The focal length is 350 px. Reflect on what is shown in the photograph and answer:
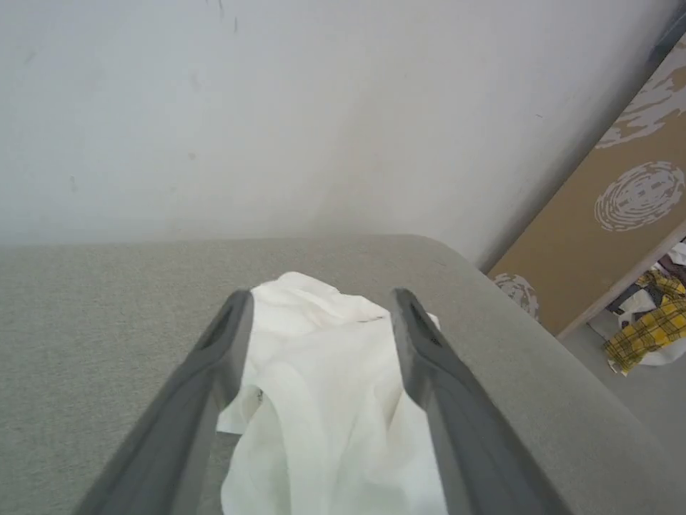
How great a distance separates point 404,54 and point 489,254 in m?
0.764

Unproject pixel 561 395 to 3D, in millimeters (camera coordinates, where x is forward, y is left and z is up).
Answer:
(392, -242, -153)

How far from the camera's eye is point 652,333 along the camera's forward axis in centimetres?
106.5

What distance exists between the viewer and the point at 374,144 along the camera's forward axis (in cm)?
55.2

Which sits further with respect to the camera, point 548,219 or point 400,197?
point 548,219

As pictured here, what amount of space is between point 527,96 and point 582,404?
538 mm

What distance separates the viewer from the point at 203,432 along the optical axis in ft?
0.219

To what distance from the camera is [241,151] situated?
45.1 cm

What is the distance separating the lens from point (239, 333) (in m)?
0.088

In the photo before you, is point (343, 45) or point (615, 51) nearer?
point (343, 45)

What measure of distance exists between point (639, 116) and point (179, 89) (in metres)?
0.909

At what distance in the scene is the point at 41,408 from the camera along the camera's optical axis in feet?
0.598

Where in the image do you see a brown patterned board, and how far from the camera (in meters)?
(650,186), 0.743 meters

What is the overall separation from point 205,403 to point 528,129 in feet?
2.722

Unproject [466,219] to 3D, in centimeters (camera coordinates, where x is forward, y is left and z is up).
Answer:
(86.2, -30.0, 9.3)

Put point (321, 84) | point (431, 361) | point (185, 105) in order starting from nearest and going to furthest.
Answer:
point (431, 361) → point (185, 105) → point (321, 84)

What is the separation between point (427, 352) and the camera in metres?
0.080

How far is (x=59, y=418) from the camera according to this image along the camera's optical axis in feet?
0.598

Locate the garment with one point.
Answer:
(322,400)
